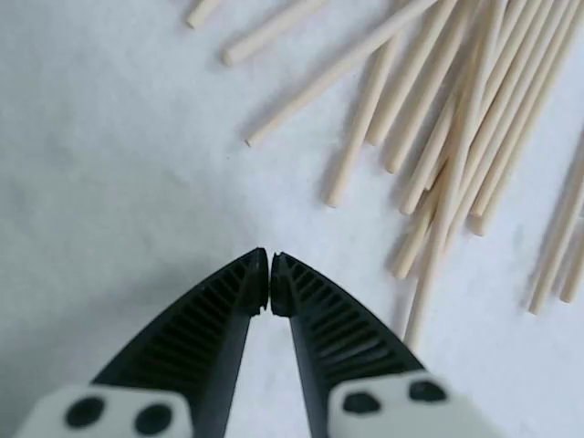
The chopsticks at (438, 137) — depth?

I'd say 165 mm.

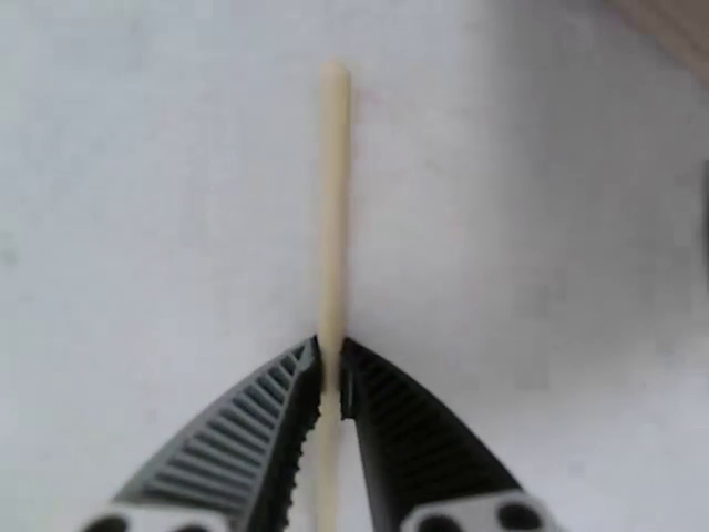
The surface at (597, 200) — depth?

I'd say 133 mm.

